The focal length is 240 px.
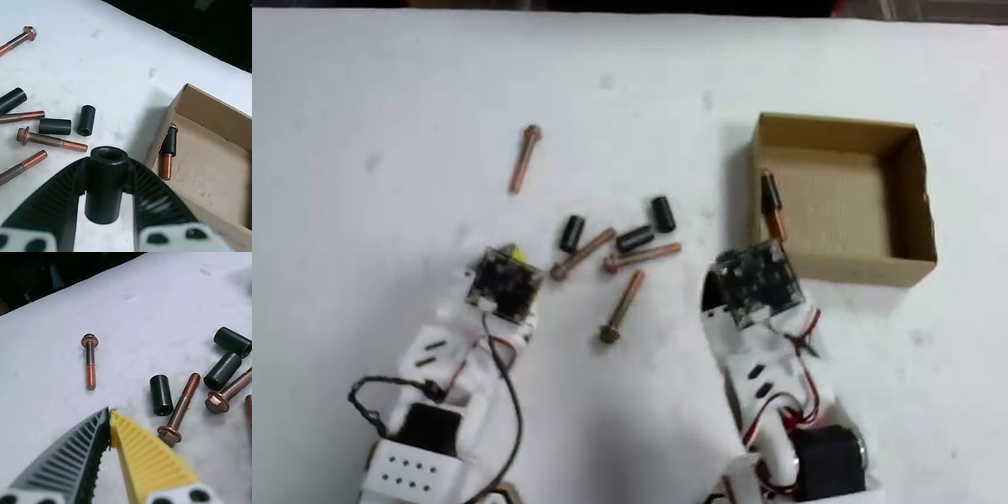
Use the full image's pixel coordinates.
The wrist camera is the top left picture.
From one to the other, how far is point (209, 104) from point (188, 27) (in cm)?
34.7

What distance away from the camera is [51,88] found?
29.4cm

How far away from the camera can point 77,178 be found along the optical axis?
111mm

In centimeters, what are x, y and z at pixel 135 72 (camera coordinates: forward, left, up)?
(35.4, -1.4, 7.9)

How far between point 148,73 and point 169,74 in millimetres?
36

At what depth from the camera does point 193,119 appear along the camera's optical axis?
32.9cm

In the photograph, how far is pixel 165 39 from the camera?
420mm

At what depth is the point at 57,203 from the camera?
92mm

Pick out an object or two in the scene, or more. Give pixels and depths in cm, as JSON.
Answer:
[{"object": "black sleeve", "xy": [102, 184], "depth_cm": 12.1}, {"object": "cardboard box", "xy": [228, 123], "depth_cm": 31.3}]

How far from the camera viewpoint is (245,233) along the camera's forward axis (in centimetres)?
21.4

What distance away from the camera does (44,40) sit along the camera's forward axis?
33.4 centimetres

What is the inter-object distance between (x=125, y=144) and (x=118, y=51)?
0.528ft

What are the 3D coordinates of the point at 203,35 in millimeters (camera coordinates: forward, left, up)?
(582, -187, 219)

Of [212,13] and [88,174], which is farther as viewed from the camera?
[212,13]

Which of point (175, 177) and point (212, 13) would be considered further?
point (212, 13)

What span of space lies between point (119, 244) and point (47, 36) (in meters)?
0.288

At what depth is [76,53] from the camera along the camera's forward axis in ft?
1.108

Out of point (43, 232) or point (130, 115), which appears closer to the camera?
point (43, 232)
